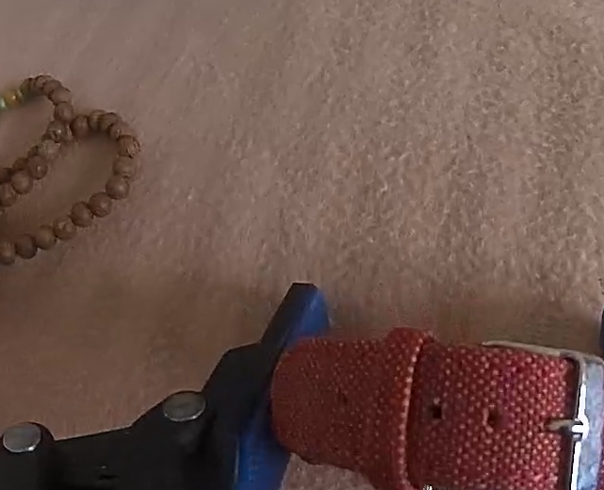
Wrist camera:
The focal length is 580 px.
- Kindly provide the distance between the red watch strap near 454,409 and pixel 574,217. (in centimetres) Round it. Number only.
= 8
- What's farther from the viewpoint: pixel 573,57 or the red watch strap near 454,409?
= pixel 573,57
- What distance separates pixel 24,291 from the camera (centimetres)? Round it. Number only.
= 15
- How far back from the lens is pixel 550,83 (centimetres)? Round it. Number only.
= 15
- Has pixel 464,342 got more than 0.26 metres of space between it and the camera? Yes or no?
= No
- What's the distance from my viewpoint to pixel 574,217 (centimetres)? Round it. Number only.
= 13
